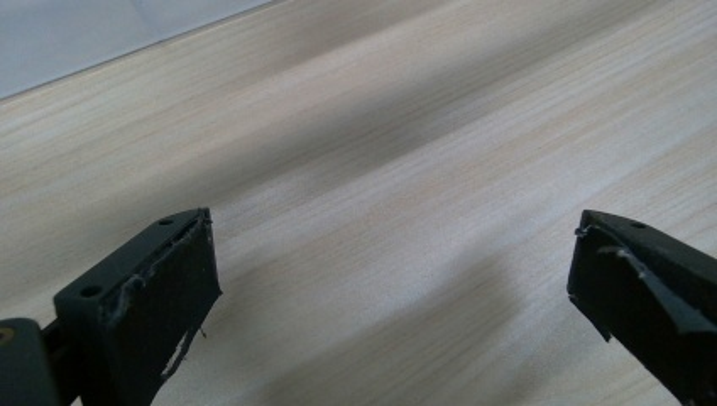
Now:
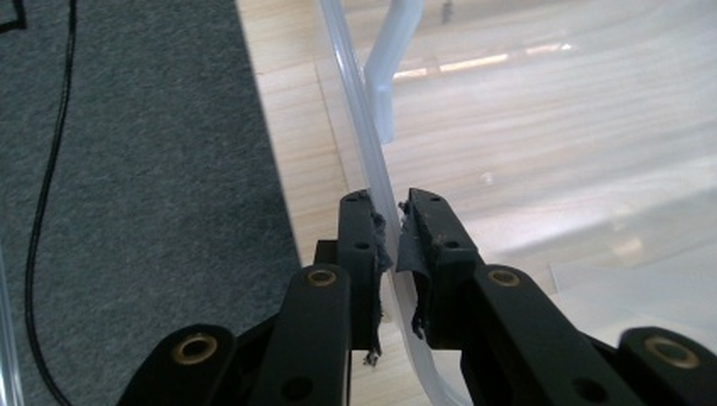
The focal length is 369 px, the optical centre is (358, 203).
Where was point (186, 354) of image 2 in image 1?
on the gripper
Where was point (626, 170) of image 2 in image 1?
out of view
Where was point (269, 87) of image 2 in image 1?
out of view
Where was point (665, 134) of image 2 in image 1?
out of view
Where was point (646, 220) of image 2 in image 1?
out of view
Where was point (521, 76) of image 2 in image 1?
out of view
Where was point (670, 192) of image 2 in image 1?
out of view
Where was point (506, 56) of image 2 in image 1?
out of view
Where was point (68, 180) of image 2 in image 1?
out of view
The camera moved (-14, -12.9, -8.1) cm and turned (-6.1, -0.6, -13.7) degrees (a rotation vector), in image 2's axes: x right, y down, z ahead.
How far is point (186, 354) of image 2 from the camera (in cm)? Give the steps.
In image 1: it moves with the camera, so can't triangulate
Estimated depth ≈ 5.8 cm
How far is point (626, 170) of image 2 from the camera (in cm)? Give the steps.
In image 1: out of view, so can't triangulate
Estimated depth ≈ 20.9 cm
